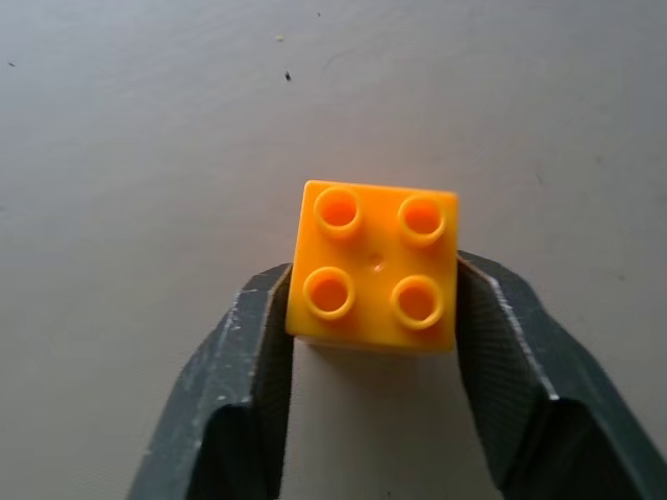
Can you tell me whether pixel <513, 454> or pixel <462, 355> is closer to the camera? pixel <513, 454>
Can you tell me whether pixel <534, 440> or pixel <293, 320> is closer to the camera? pixel <534, 440>
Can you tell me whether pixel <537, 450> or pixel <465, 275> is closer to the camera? pixel <537, 450>
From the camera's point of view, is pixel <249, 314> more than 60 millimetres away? yes
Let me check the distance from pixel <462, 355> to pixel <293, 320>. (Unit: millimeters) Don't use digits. forty millimetres
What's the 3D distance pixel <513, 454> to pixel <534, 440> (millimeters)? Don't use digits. six millimetres
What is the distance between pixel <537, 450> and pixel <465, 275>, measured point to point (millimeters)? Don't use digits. thirty-nine millimetres
